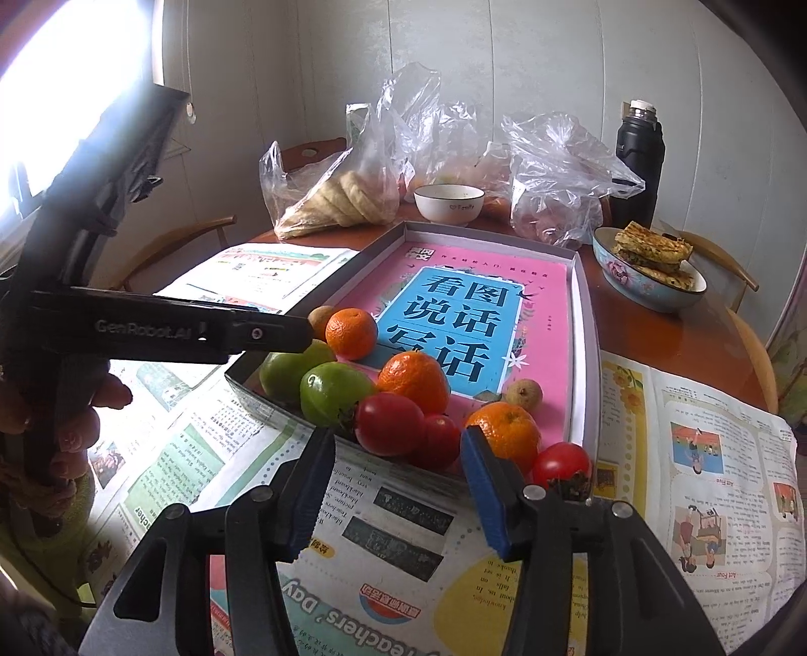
After turning the image 90 degrees counterclockwise, is the larger green fruit at pixel <332, 388> below or above the small brown fruit at pixel <525, 392>? Below
If the wrist rolled 180 degrees so the camera is upside down, would the tomato at pixel <388, 422> show up to the right or left of the small brown fruit at pixel <525, 392>? Right
